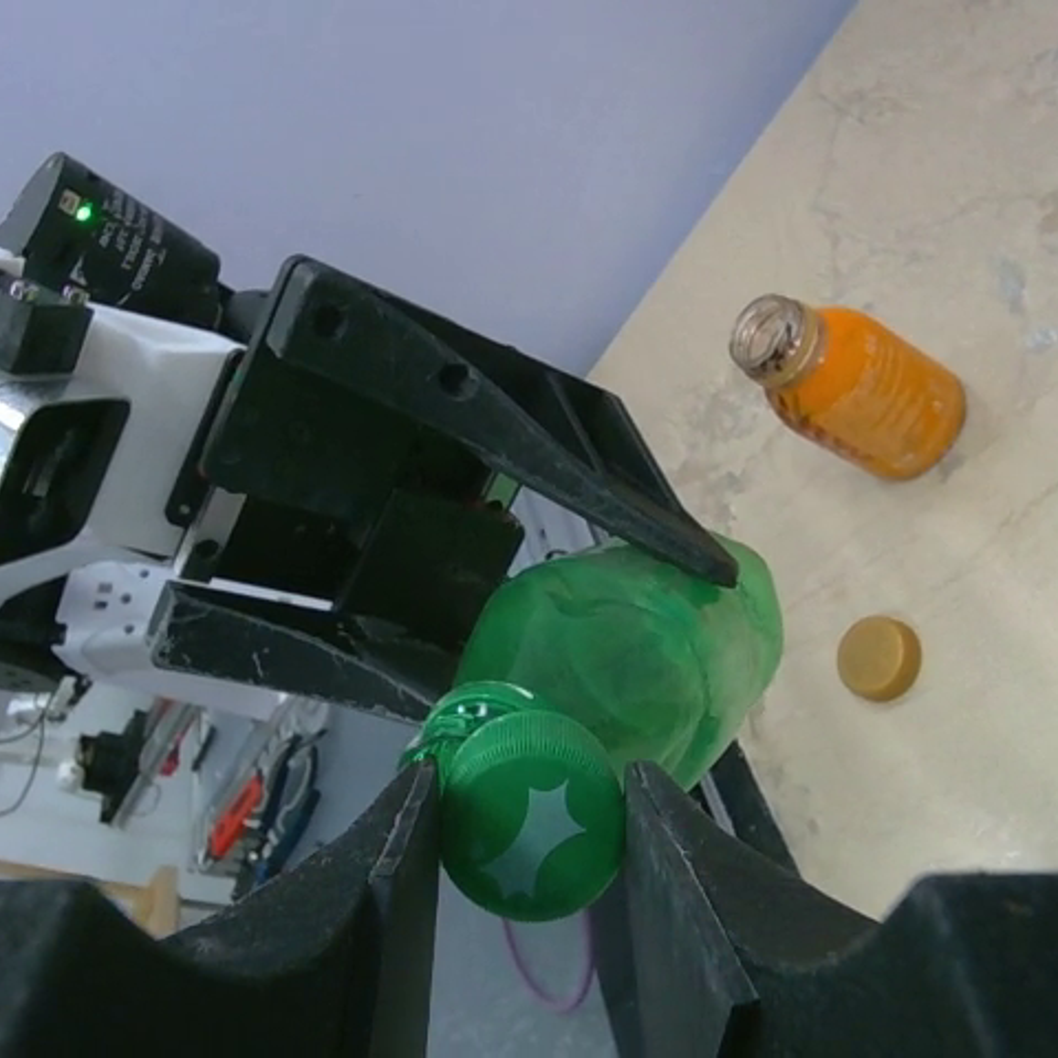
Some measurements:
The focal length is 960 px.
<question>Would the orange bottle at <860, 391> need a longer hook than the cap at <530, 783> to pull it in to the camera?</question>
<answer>yes</answer>
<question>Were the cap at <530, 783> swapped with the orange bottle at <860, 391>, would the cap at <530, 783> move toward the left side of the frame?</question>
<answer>no</answer>
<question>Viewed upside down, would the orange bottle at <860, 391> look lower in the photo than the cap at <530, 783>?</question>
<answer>yes</answer>
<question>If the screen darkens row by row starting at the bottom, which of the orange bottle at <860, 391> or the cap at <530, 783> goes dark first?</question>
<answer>the cap</answer>
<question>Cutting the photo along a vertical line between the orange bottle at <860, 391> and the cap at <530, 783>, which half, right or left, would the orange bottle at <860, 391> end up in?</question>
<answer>right</answer>
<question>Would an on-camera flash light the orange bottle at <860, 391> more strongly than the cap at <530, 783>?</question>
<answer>no</answer>
